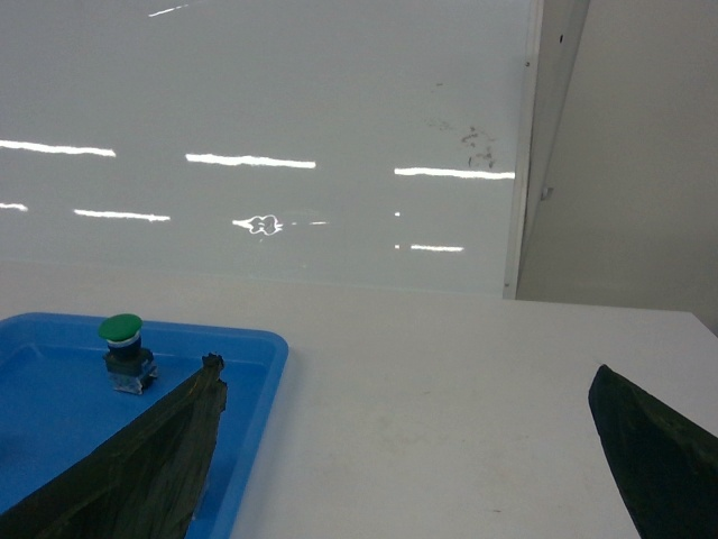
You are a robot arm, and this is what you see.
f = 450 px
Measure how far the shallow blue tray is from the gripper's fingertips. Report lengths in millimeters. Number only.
433

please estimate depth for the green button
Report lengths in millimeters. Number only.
413

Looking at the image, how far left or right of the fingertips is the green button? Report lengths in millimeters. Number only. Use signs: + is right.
-242

